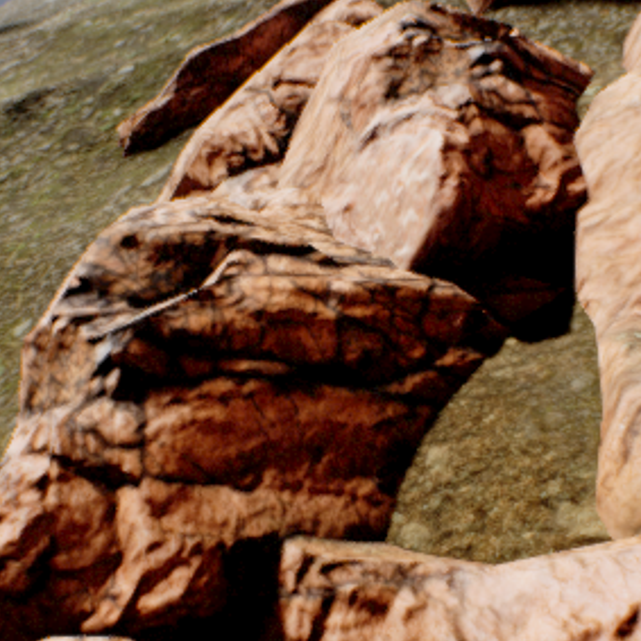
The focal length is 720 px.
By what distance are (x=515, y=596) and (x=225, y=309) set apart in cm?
1103

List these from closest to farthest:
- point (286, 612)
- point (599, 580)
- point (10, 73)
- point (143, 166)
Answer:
point (599, 580) < point (286, 612) < point (143, 166) < point (10, 73)

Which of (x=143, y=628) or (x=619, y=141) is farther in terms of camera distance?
(x=619, y=141)

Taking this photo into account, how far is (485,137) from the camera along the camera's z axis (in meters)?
25.4

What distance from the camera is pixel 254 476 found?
18796 mm

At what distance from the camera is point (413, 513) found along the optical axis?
18986 millimetres

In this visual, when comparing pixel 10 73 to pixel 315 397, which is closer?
pixel 315 397

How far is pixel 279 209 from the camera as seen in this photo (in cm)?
2938

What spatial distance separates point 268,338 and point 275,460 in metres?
3.61

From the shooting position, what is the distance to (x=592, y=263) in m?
22.6

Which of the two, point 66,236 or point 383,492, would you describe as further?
point 66,236

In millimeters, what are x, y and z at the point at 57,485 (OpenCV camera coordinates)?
(-6766, 4353, 18752)

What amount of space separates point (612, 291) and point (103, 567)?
16.3 meters

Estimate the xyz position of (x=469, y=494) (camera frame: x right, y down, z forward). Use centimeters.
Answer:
(398, 467, 1869)

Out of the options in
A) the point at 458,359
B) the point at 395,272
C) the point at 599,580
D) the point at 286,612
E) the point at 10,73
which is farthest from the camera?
the point at 10,73

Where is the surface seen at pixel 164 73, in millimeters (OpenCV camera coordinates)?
(-10494, -16517, 51406)

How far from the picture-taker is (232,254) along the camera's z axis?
74.5 feet

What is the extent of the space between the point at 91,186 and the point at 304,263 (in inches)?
944

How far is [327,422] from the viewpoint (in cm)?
2003

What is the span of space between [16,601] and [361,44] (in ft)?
82.4

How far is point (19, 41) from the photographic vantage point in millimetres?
67284

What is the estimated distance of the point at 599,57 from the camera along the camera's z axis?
33.5m

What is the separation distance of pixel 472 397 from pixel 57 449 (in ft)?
38.1
